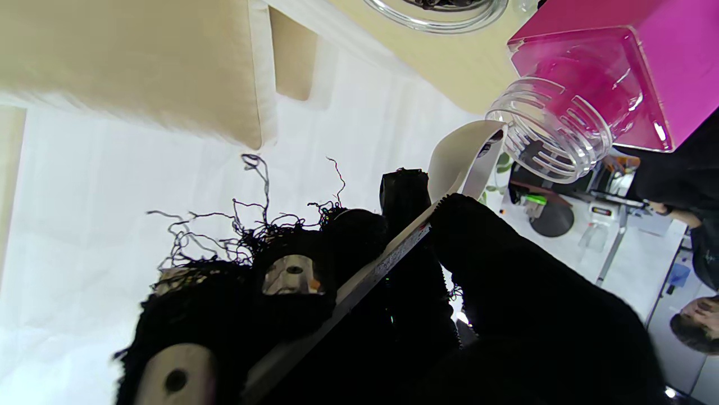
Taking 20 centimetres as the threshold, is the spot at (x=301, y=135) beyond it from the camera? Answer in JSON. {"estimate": true}
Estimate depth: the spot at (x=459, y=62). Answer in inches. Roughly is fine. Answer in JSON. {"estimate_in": 23}
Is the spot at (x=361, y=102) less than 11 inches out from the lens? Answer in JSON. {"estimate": false}
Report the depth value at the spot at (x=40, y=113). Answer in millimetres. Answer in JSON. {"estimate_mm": 312}
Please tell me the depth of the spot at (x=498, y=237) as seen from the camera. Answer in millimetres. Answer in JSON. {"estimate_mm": 80}
